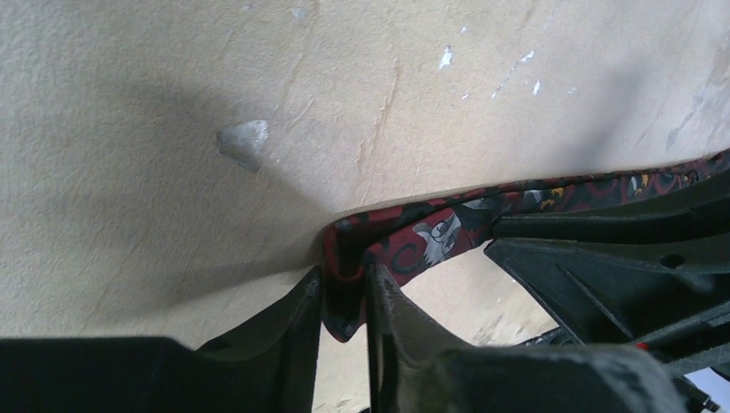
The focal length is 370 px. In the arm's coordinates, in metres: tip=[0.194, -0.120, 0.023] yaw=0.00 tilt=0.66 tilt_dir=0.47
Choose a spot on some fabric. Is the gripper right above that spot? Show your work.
Fabric: pixel (401, 238)
Where the gripper would land: (351, 272)
Gap right in the image ≈ 0.029 m
Gap up in the image ≈ 0.002 m
Image right, in the arm's axes = (cos(yaw), sin(yaw)) = (cos(0.00), sin(0.00)) = (1.000, 0.000)
Image up, in the arm's axes = (-sin(yaw), cos(yaw)) = (0.000, 1.000)
Move = gap right × image right + gap up × image up = 0.029 × (1.000, 0.000) + 0.002 × (0.000, 1.000) = (0.029, 0.002) m
Target = tip + move = (0.194, -0.120) + (0.029, 0.002) = (0.223, -0.118) m
Length of the move = √(0.029² + 0.002²) = 0.029 m
Lined up (within 0.02 m)? 0.029 ≥ 0.02, so no
